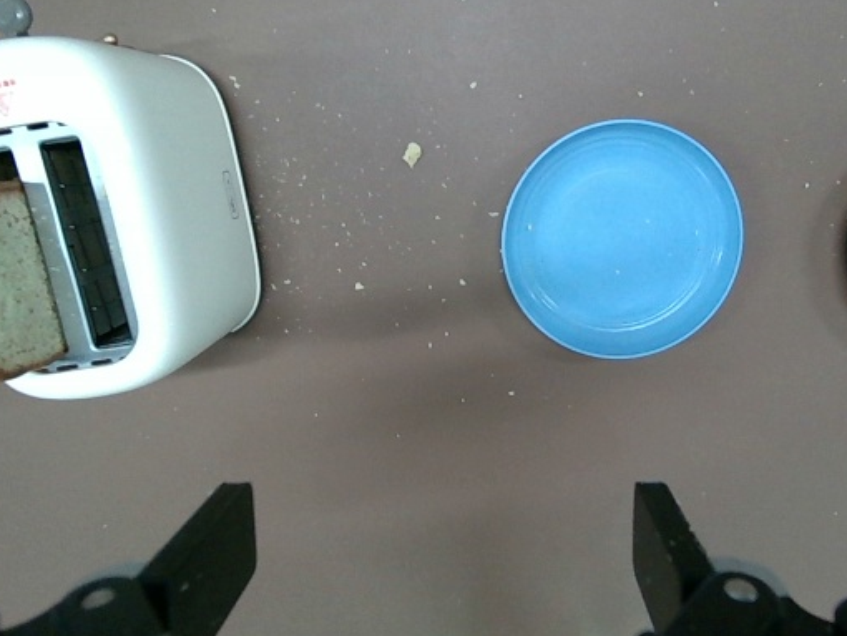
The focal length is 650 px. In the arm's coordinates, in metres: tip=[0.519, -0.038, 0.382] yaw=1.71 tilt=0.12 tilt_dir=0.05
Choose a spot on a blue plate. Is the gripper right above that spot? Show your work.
Blue plate: pixel (623, 221)
Spot straight below the gripper: (479, 232)
Offset right in the image ≈ 0.122 m
Offset up in the image ≈ 0.008 m
Image right, in the arm's axes = (cos(yaw), sin(yaw)) = (cos(1.71), sin(1.71)) = (-0.139, 0.990)
Image up, in the arm's axes = (-sin(yaw), cos(yaw)) = (-0.990, -0.139)
Move = offset right × image right + offset up × image up = 0.122 × (-0.139, 0.990) + 0.008 × (-0.990, -0.139) = (-0.025, 0.120) m
New position = tip + move = (0.519, -0.038) + (-0.025, 0.120) = (0.494, 0.082) m
Distance to move = √((-0.025)² + 0.120²) = 0.123 m
Lined up (within 0.02 m)? 0.123 ≥ 0.02, so no
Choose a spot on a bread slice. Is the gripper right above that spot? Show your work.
Bread slice: pixel (7, 332)
Spot straight below the gripper: (479, 232)
Offset right in the image ≈ -0.259 m
Offset up in the image ≈ -0.016 m
Image right, in the arm's axes = (cos(yaw), sin(yaw)) = (cos(1.71), sin(1.71)) = (-0.139, 0.990)
Image up, in the arm's axes = (-sin(yaw), cos(yaw)) = (-0.990, -0.139)
Move = offset right × image right + offset up × image up = -0.259 × (-0.139, 0.990) + (-0.016) × (-0.990, -0.139) = (0.052, -0.254) m
New position = tip + move = (0.519, -0.038) + (0.052, -0.254) = (0.571, -0.292) m
Distance to move = √(0.052² + (-0.254)²) = 0.259 m
Lined up (within 0.02 m)? 0.259 ≥ 0.02, so no
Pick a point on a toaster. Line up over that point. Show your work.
Toaster: pixel (113, 133)
Spot straight below the gripper: (479, 232)
Offset right in the image ≈ -0.209 m
Offset up in the image ≈ 0.091 m
Image right, in the arm's axes = (cos(yaw), sin(yaw)) = (cos(1.71), sin(1.71)) = (-0.139, 0.990)
Image up, in the arm's axes = (-sin(yaw), cos(yaw)) = (-0.990, -0.139)
Move = offset right × image right + offset up × image up = -0.209 × (-0.139, 0.990) + 0.091 × (-0.990, -0.139) = (-0.061, -0.220) m
New position = tip + move = (0.519, -0.038) + (-0.061, -0.220) = (0.458, -0.258) m
Distance to move = √((-0.061)² + (-0.220)²) = 0.228 m
Lined up to begin with (within 0.02 m)? 0.228 ≥ 0.02, so no
